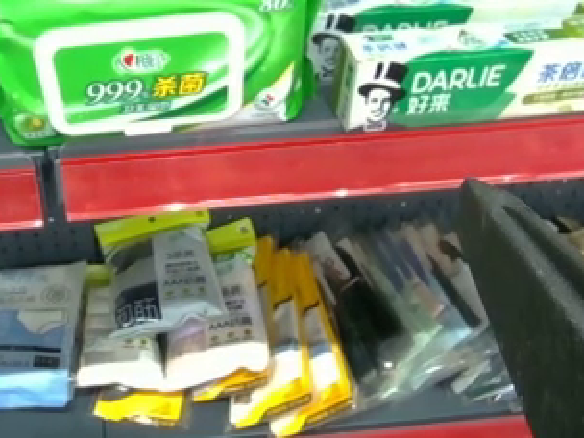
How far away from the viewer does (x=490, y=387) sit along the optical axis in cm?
80.7

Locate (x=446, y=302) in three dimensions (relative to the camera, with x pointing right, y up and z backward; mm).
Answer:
(181, -101, -821)

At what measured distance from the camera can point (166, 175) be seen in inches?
15.29

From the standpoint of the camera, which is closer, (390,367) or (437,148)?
(437,148)

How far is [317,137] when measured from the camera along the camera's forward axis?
41.8cm

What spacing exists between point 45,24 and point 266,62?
12.4 centimetres

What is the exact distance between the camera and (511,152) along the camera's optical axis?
1.499 feet

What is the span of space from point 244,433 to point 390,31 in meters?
0.470

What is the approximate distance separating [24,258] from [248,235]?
29.4 centimetres

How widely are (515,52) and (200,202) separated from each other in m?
0.209

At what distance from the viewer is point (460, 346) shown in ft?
2.648

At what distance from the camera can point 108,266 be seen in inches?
29.31

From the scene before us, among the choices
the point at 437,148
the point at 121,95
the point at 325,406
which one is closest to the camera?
the point at 121,95

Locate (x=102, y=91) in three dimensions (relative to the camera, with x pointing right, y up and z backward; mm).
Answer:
(-105, 72, -344)

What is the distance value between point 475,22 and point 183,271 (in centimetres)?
41.4

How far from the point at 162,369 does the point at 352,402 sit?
0.211 metres

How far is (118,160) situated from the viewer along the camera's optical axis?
37.8 cm

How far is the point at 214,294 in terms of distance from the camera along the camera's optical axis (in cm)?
70.7

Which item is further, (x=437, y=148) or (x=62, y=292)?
(x=62, y=292)

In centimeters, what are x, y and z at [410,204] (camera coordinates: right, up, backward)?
(15.3, 1.9, -89.9)

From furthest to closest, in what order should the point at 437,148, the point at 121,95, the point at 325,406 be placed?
the point at 325,406 > the point at 437,148 > the point at 121,95

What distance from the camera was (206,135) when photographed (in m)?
0.398

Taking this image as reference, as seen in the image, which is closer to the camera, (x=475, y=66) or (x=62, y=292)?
(x=475, y=66)
